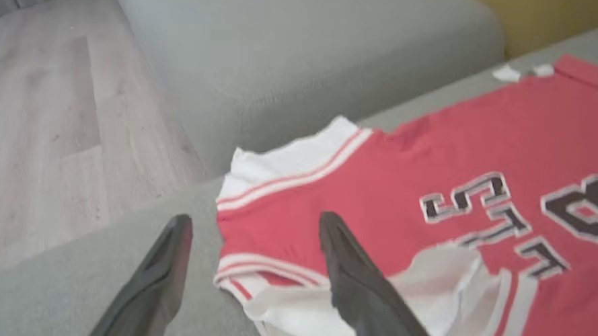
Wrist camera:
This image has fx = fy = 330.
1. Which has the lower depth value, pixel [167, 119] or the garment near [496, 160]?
garment near [496, 160]
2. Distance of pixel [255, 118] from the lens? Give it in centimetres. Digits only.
47.8
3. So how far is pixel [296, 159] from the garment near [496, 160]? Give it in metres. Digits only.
0.158
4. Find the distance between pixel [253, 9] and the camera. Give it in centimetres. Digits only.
64.6
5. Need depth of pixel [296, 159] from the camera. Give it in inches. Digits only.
12.3
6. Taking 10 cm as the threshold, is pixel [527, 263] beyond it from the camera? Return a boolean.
true
